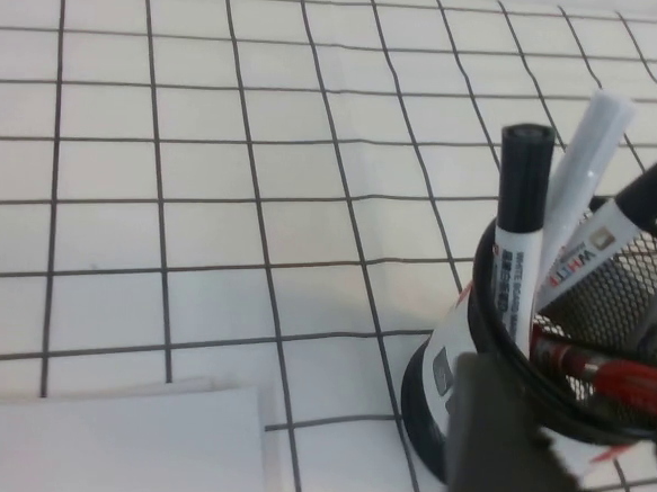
(1) How far is pixel (459, 329) from where the picture was taken? In inches, please. A rough figure will do. Number only.
Solution: 9
(2) distance camera pixel (131, 464)
In inches, please. A rough figure will do. Number only.
Solution: 10
(3) What's the depth to pixel (49, 195)? In inches, please. A rough figure will do. Number only.
Solution: 13
(4) closer one? pixel (558, 278) / pixel (187, 185)
Solution: pixel (558, 278)
(5) Along the viewing direction, how far away is pixel (344, 252)? In inches, please. A rough figure will do. Number only.
Solution: 13
(6) Using depth, how far is pixel (131, 464) from pixel (152, 191)? In inches, please. A rough figure will do. Number only.
Solution: 5
(7) What's the depth of pixel (152, 191) in this frame? In inches, please. A rough figure will do. Number only.
Solution: 13
(8) From pixel (558, 278), how far is pixel (187, 185)? In inches, please. A rough figure will do. Number only.
Solution: 7
